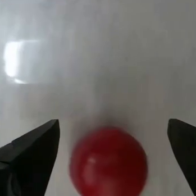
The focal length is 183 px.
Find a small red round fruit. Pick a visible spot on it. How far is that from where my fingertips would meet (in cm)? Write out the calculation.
Where the fingertips would meet: pixel (114, 128), depth ≈ 11.0 cm
Small red round fruit: pixel (108, 162), depth ≈ 14.8 cm
Ahead = object depth - fingertip depth = 14.8 - 11.0 = 3.8 cm
Right of the fingertips ≈ -0.1 cm
Down from the fingertips ≈ 3.4 cm
Total distance = sqrt(ahead^2 + right^2 + down^2) = sqrt(3.8^2 + (-0.1)^2 + 3.4^2) = 5.1 cm
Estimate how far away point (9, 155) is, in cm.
6.3
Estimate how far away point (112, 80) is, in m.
0.20
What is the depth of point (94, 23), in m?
0.19
